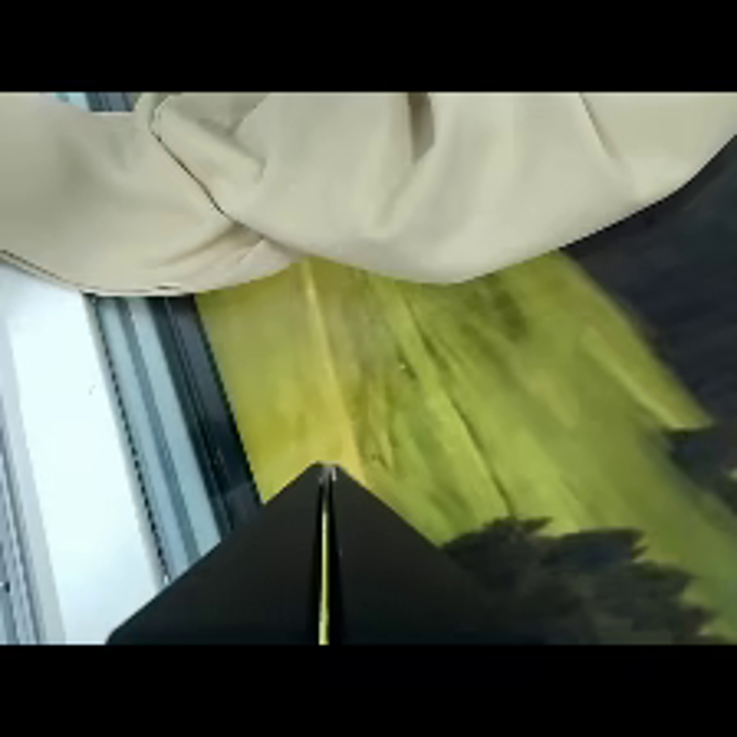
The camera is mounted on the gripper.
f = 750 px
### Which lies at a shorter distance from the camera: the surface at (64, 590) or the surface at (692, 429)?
surface at (692, 429)

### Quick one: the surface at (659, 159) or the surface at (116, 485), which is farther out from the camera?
surface at (116, 485)

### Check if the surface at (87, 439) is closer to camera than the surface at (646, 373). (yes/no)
No

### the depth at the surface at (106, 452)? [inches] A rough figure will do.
20

